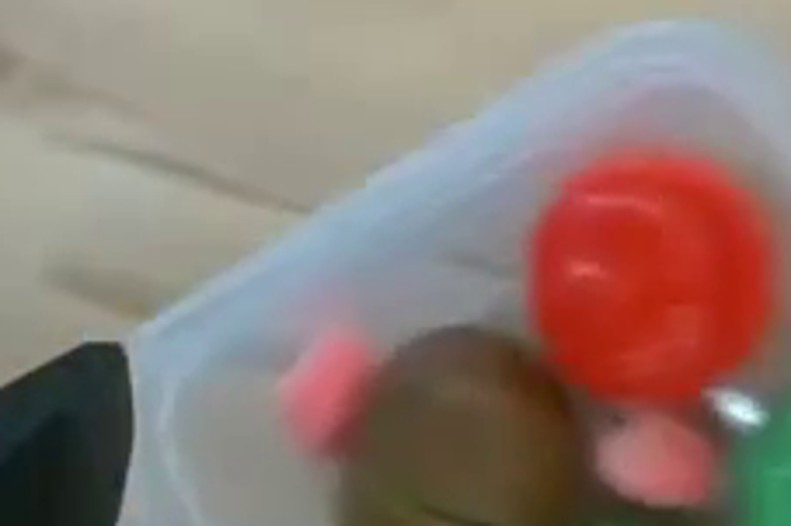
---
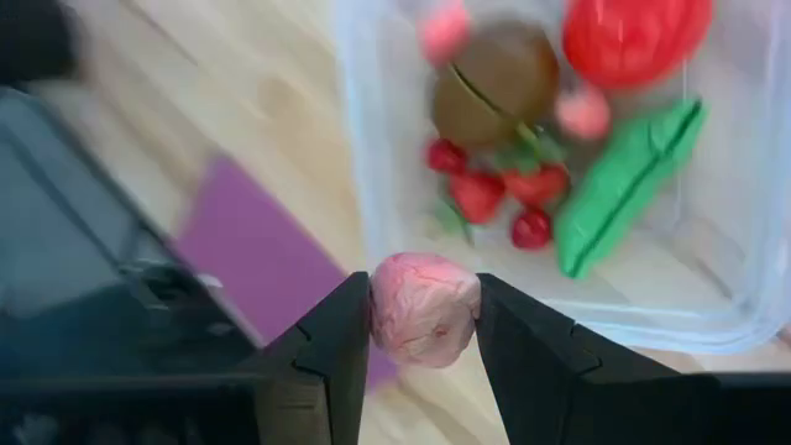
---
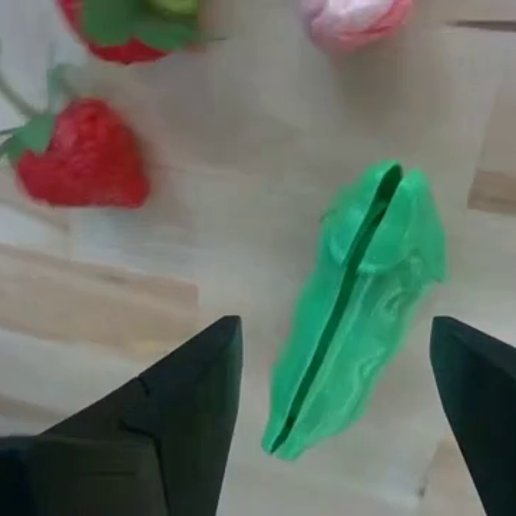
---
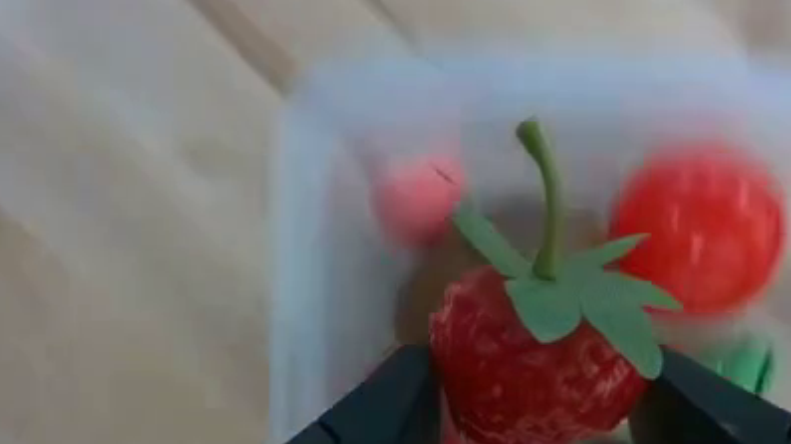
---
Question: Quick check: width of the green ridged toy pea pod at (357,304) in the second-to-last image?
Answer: 29 millimeters.

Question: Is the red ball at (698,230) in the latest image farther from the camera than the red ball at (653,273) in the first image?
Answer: No.

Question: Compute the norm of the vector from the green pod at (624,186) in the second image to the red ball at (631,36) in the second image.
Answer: 61 millimeters.

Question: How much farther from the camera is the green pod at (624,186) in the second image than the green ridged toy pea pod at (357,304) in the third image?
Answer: 64 millimeters.

